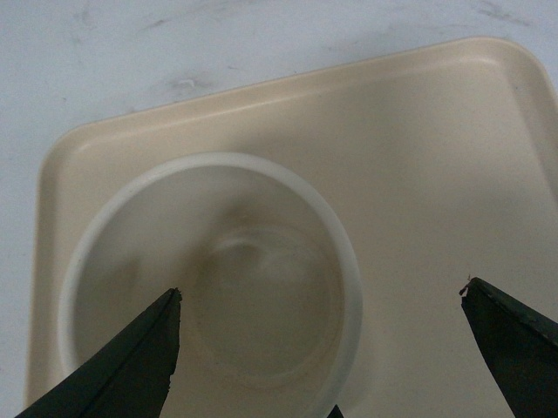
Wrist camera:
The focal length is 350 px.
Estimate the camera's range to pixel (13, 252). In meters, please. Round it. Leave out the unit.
0.21

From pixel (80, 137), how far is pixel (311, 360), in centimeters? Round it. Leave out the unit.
20

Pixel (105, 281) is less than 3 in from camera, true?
no

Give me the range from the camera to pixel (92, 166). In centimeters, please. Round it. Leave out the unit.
22

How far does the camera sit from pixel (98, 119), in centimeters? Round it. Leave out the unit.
23

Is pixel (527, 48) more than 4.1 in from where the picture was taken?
yes

